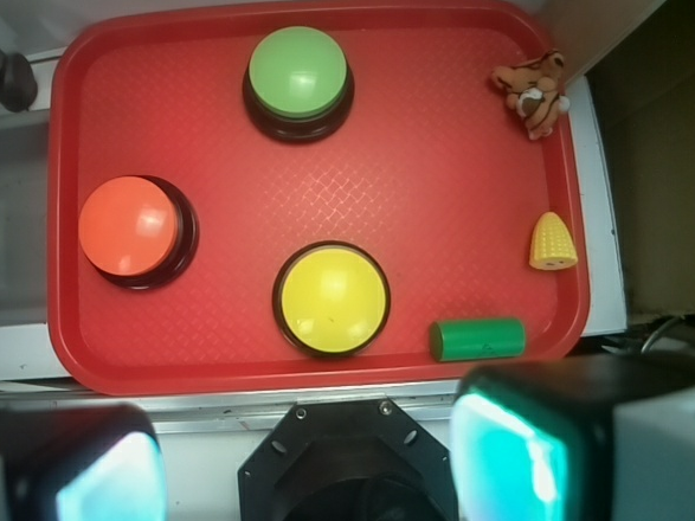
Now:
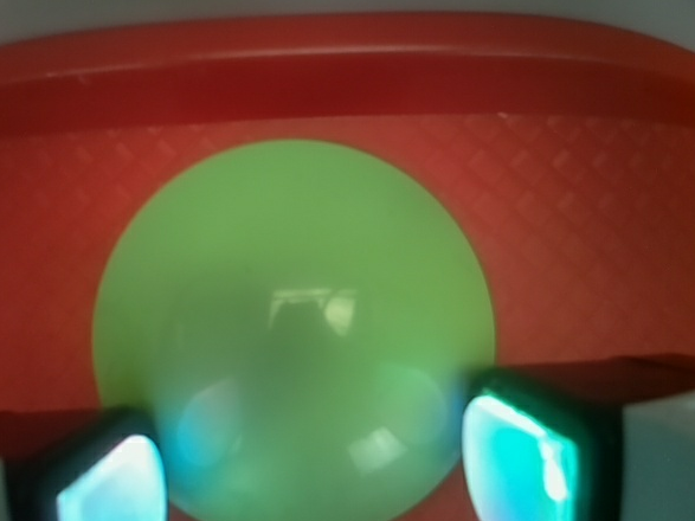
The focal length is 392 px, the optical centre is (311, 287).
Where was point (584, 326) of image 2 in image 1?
[393, 91]
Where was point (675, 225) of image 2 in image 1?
[429, 61]
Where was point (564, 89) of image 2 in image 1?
[384, 18]
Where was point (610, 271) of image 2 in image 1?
[403, 75]
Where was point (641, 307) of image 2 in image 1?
[414, 86]
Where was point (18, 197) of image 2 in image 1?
[206, 55]
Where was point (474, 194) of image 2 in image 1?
[356, 52]
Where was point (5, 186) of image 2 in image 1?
[201, 52]
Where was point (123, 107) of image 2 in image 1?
[243, 27]
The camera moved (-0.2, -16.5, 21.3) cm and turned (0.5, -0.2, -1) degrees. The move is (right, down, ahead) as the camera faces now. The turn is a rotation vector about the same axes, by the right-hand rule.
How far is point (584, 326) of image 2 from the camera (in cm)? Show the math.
In image 1: (393, 91)
Lens distortion: too large to triangulate
Depth ~ 9.9 cm
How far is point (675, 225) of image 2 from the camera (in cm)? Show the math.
In image 1: (429, 61)
Lens distortion: too large to triangulate
Depth ~ 10.2 cm
